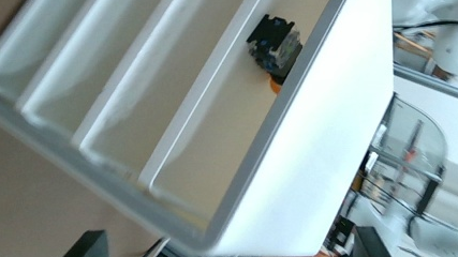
Tell me the sideways offset of the button located at 275,48 relative to the end effector. Roughly is fine.
right 22 mm

Would moving the gripper 100 mm in its pointing direction leave it still before the button located at 275,48? Return a boolean.
true

